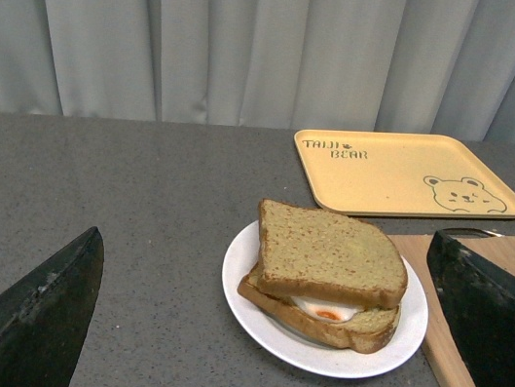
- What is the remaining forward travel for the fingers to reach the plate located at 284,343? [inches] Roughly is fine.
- 5 in forward.
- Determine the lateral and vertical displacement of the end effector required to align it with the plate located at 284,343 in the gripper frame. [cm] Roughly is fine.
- Move the gripper 4 cm right and 23 cm down.
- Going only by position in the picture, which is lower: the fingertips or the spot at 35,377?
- In the picture, the spot at 35,377 appears lower than the fingertips.
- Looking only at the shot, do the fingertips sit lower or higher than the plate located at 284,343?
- In the shot, the fingertips appear higher than the plate located at 284,343.
